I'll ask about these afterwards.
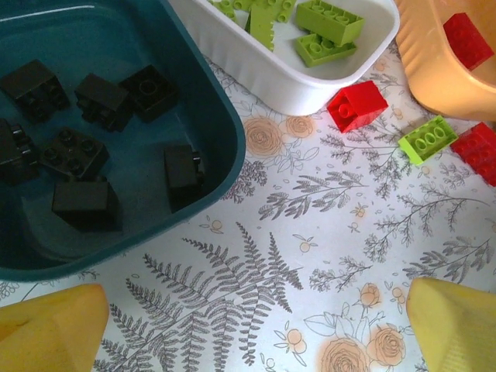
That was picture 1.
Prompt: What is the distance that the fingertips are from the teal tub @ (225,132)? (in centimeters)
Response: Around 13.4 cm.

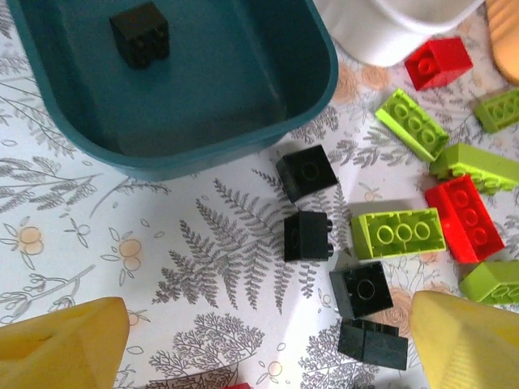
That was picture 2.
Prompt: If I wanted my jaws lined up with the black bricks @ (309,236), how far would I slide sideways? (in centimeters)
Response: Right: 2.7 cm.

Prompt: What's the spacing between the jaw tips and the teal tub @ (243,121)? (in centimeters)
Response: Around 17.0 cm.

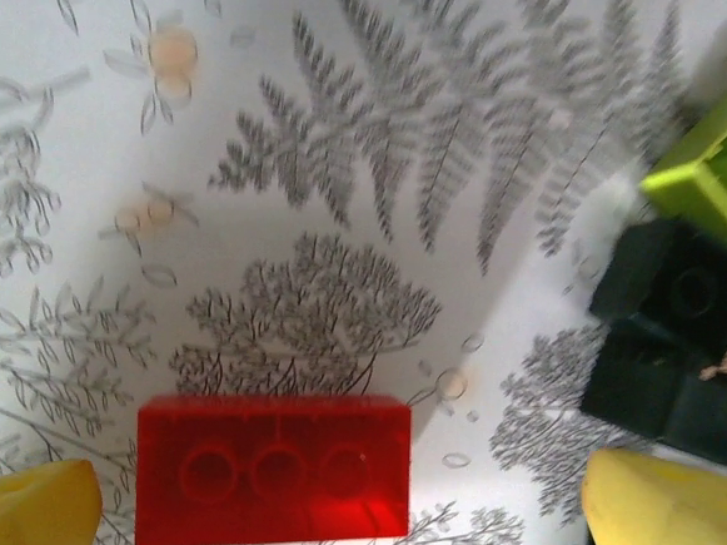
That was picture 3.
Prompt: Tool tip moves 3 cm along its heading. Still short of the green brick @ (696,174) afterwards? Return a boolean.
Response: True

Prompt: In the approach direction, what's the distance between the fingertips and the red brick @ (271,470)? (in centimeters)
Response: Around 1.5 cm.

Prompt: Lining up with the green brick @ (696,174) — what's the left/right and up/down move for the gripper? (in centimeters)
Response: Right: 9.9 cm and up: 4.5 cm.

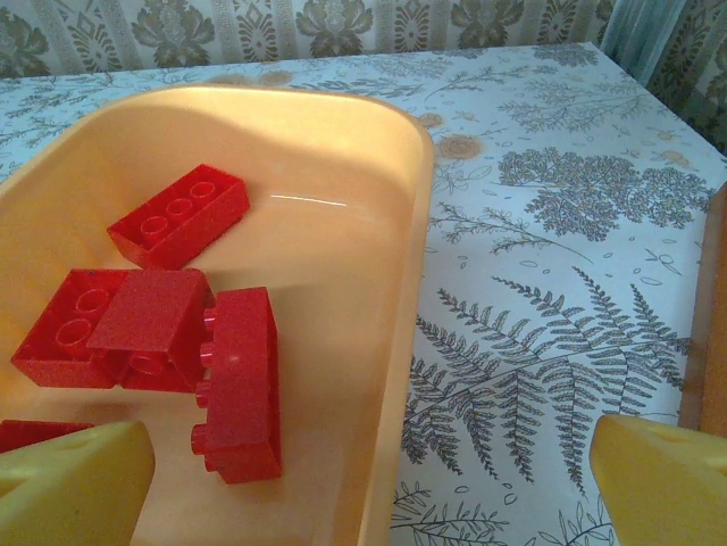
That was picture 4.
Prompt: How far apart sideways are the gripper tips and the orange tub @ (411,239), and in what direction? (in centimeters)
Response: Right: 1.4 cm.

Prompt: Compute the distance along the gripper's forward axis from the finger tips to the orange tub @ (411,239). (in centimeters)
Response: Around 6.8 cm.

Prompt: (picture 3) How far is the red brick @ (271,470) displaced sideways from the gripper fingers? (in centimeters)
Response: Left: 1.5 cm.

